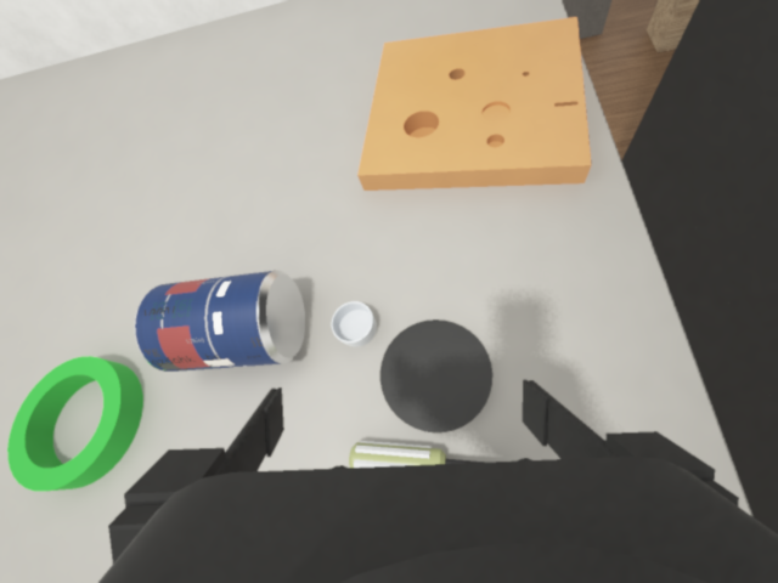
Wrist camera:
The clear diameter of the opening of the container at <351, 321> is 3 cm.
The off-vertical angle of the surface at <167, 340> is 53°.
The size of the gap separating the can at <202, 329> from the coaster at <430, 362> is 7 cm.
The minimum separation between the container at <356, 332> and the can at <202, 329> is 3 cm.
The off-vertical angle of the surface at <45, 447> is 0°.
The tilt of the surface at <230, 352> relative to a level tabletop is 61°.
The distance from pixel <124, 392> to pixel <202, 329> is 12 cm.
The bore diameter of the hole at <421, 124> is 4 cm.
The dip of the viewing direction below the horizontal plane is 63°.
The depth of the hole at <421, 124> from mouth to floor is 2 cm.
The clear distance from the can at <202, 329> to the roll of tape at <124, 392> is 5 cm.
